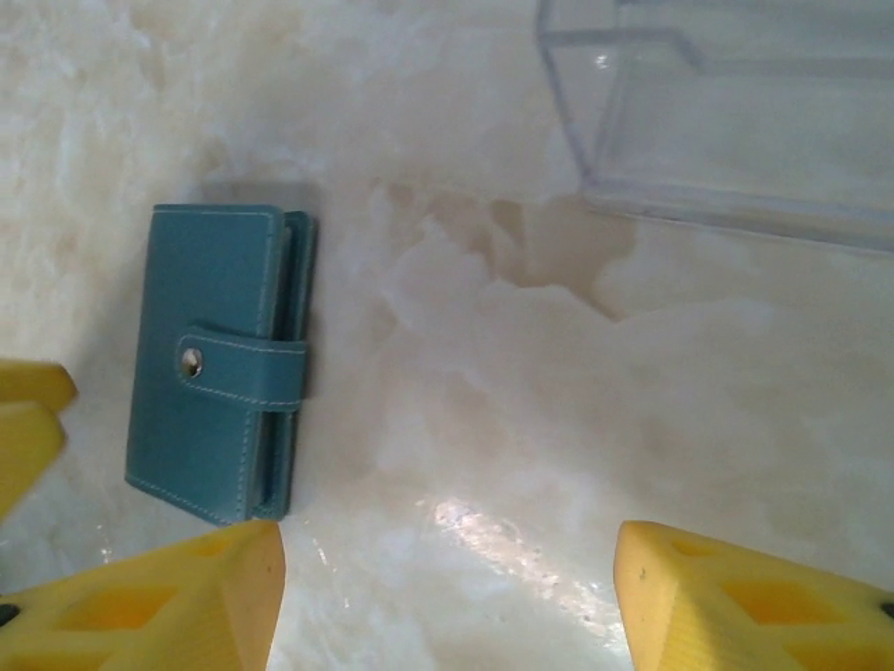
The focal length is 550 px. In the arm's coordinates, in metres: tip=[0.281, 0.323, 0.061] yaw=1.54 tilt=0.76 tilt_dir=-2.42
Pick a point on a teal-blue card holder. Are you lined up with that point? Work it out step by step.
Teal-blue card holder: at (221, 350)
Spot straight below the gripper: (560, 497)
Offset right in the picture: about -0.099 m
Offset up in the picture: about 0.039 m
Picture right, in the arm's axes = (cos(yaw), sin(yaw)) = (cos(1.54), sin(1.54)) = (0.031, 1.000)
Picture up, in the arm's axes = (-sin(yaw), cos(yaw)) = (-1.000, 0.031)
Move = offset right * picture right + offset up * picture up = -0.099 * (0.031, 1.000) + 0.039 * (-1.000, 0.031) = (-0.042, -0.098) m
Target = tip + move = (0.281, 0.323) + (-0.042, -0.098) = (0.239, 0.225) m
Length of the move = sqrt((-0.042)^2 + (-0.098)^2) = 0.107 m
Lined up (within 0.02 m)? 0.107 >= 0.02, so no
